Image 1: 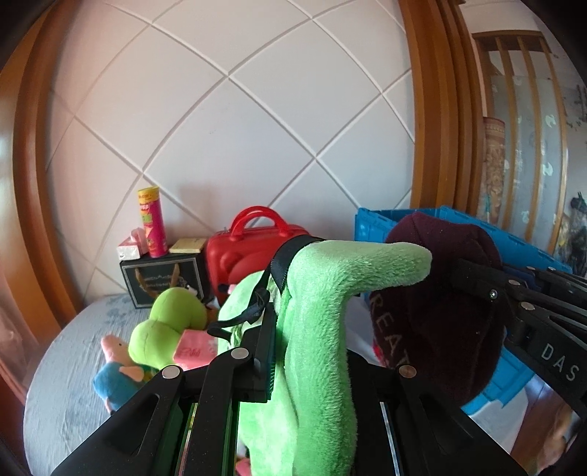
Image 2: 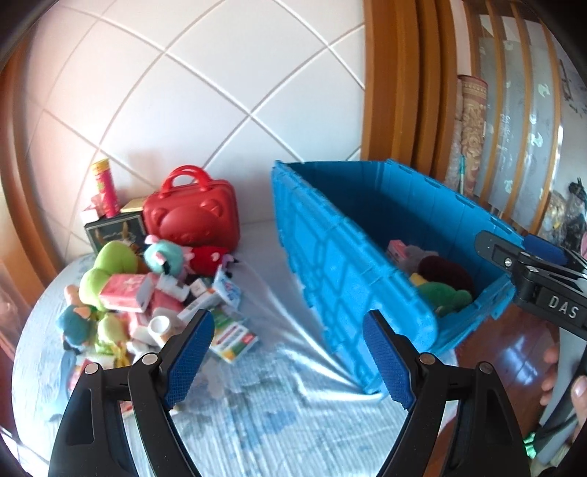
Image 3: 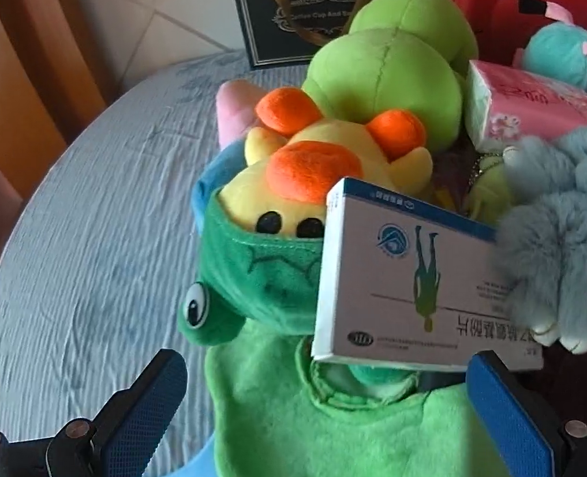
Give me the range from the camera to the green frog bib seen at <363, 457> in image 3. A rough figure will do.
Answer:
142 mm
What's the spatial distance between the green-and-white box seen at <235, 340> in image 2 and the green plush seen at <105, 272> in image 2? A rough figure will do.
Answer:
386 mm
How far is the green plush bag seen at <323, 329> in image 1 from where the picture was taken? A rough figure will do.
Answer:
63 mm
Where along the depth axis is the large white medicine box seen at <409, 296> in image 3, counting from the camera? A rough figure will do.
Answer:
127 mm
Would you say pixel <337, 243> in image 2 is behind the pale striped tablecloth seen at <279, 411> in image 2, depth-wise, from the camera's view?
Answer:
no
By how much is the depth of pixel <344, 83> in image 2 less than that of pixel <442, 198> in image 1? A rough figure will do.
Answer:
105 mm
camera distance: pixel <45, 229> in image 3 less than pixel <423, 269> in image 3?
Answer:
no
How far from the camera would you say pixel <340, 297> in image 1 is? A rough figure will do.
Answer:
64 mm
